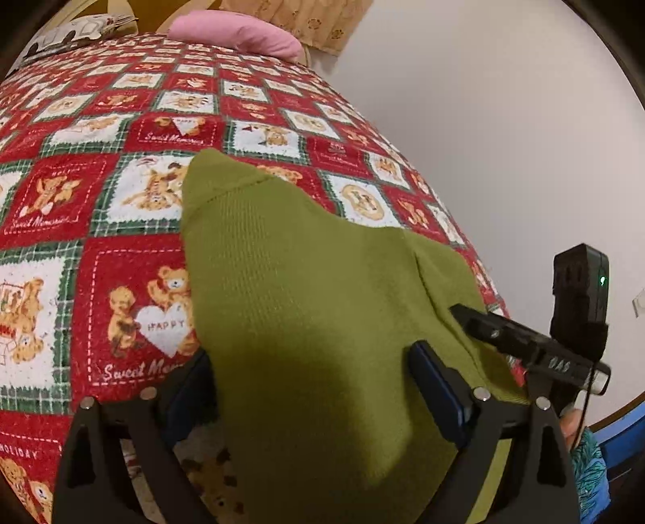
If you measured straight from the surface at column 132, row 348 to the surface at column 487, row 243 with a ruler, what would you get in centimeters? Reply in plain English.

The actual distance between the surface at column 132, row 348 and the surface at column 487, row 243 is close to 132.5 cm.

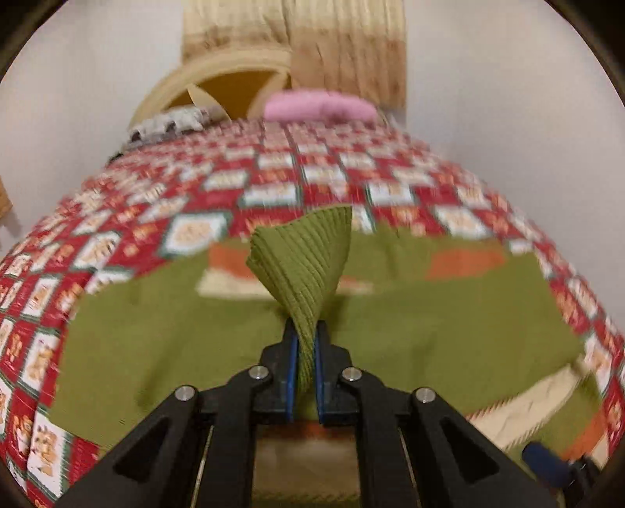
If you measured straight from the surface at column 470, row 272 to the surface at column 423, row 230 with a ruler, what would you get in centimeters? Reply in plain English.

The actual distance between the surface at column 470, row 272 and the surface at column 423, row 230 is close to 8.9 cm.

